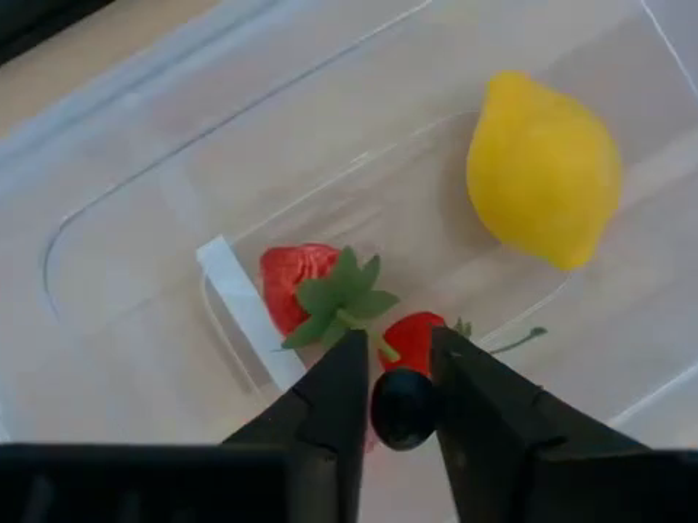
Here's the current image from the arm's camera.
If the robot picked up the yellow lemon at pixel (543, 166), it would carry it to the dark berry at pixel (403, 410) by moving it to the left in the frame.
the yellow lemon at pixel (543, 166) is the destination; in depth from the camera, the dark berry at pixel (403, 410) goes farther
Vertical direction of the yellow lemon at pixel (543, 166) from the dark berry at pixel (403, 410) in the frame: up
